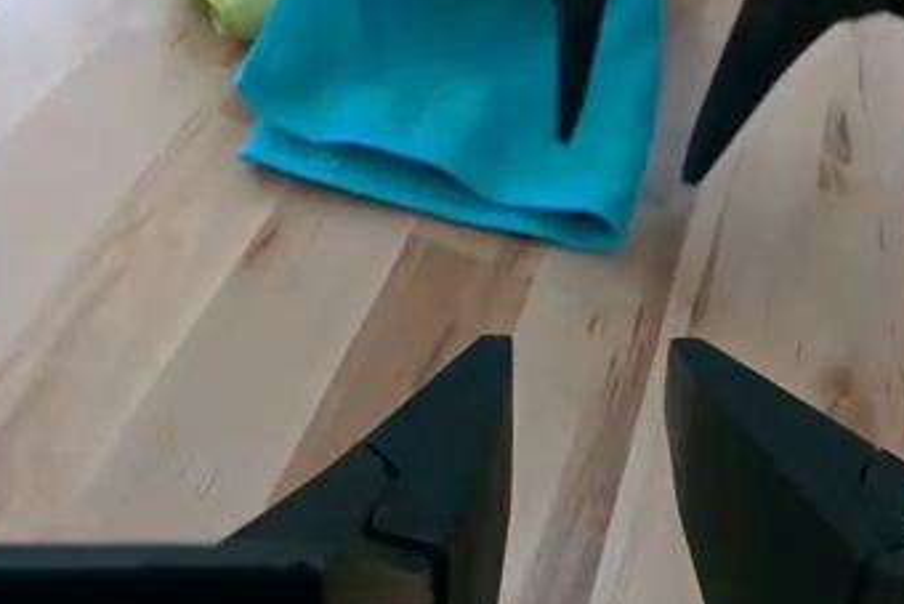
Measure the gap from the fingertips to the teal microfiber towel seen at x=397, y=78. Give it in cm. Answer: 21.6
